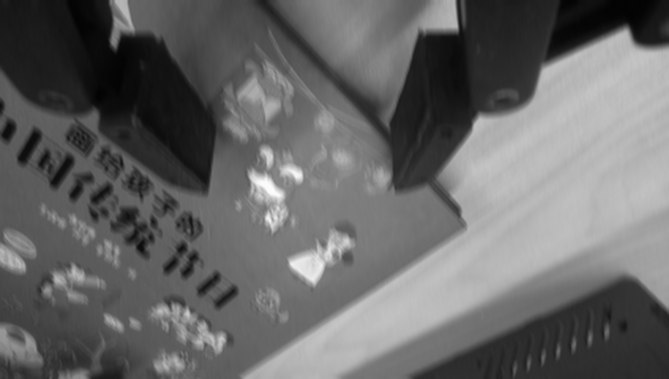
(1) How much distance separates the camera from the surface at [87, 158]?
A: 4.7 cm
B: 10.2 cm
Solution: B
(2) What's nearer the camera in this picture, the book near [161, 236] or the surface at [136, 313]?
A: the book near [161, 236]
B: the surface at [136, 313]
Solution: A
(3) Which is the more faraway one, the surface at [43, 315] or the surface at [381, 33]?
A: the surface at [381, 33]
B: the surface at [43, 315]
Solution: B
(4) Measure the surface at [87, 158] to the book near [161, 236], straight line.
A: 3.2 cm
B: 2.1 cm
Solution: A
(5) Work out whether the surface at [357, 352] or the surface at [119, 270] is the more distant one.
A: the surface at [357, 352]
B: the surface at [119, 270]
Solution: A
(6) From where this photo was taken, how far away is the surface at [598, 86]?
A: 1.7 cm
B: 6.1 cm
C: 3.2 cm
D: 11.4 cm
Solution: D
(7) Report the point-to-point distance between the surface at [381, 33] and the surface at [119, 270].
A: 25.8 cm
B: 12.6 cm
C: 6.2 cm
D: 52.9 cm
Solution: B
